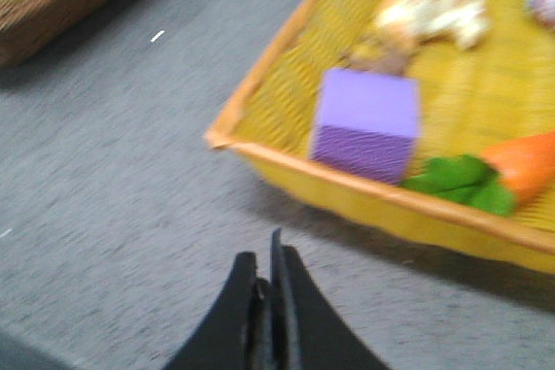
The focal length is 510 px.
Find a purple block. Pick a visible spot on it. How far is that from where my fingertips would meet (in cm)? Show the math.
Where the fingertips would meet: at (271, 289), depth ~ 11.7 cm
Purple block: at (366, 131), depth ~ 30.6 cm
Ahead = object depth - fingertip depth = 30.6 - 11.7 = 18.9 cm
Right of the fingertips ~ 6.2 cm
Down from the fingertips ~ -4.3 cm
Distance = sqrt(ahead**2 + right**2 + down**2) = sqrt(18.9**2 + 6.2**2 + (-4.3)**2) = 20.4 cm
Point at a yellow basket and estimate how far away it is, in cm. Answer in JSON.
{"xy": [523, 85], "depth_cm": 45.4}
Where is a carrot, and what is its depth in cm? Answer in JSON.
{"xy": [527, 162], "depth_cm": 32.6}
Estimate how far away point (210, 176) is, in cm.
38.2
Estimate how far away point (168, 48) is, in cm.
49.8
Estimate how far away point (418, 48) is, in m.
0.488
